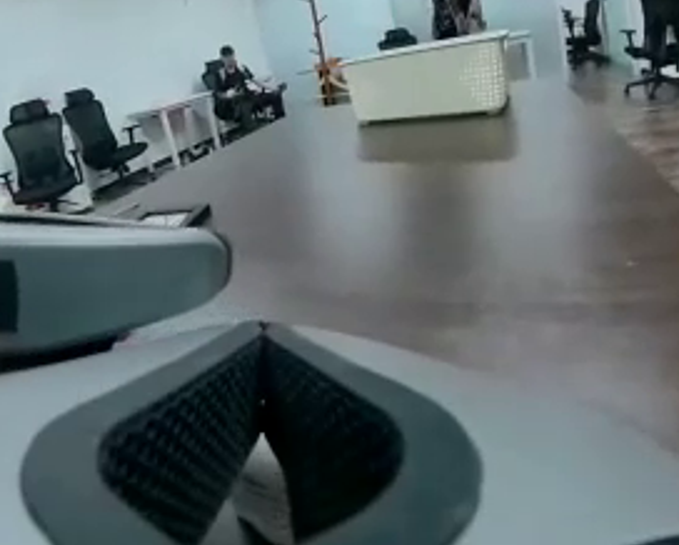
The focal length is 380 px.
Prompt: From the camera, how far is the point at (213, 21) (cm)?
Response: About 419.0 centimeters.

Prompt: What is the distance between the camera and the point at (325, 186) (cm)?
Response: 51.0 centimeters.

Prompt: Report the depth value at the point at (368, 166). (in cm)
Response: I'd estimate 55.4 centimeters.

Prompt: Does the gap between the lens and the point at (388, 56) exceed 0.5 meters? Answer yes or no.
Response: Yes.

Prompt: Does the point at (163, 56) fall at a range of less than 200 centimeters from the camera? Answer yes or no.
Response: No.

